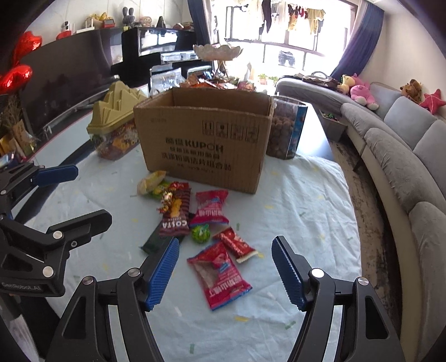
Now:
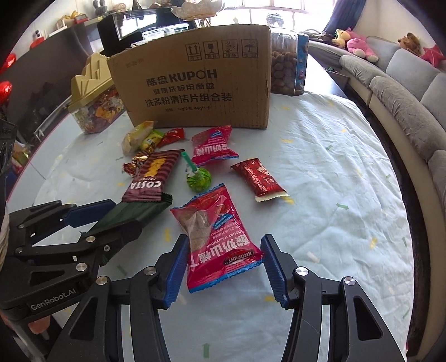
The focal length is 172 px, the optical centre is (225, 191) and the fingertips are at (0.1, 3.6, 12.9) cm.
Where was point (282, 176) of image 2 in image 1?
[259, 237]
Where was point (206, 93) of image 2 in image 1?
[212, 161]
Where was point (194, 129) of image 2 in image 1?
[198, 185]
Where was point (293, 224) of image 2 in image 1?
[261, 272]
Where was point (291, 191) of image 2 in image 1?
[263, 248]
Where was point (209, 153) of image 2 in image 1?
[208, 215]
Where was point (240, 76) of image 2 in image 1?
[241, 155]
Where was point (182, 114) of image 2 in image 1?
[190, 171]
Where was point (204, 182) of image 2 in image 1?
[205, 237]
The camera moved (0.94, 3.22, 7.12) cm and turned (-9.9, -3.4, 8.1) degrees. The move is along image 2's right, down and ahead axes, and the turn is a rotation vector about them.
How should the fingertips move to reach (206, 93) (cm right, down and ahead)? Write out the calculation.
Same point in image 1: (212, 161)
Lens distortion: too large to triangulate
Depth by eye ≈ 19.2 cm
Right of the camera ≈ -2.5 cm
Down from the camera ≈ -12.5 cm
Offset = (right, down, depth) - fingertips = (-2.5, -12.5, 19.2) - (0.1, 3.6, 12.9) = (-2.6, -16.1, 6.3) cm
Is that point where the fingertips would close? no
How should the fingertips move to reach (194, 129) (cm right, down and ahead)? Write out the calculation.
Same point in image 1: (198, 185)
Lens distortion: too large to triangulate
Depth by eye ≈ 24.3 cm
Right of the camera ≈ -4.6 cm
Down from the camera ≈ -9.3 cm
Offset = (right, down, depth) - fingertips = (-4.6, -9.3, 24.3) - (0.1, 3.6, 12.9) = (-4.7, -12.9, 11.4) cm
Is that point where the fingertips would close? no
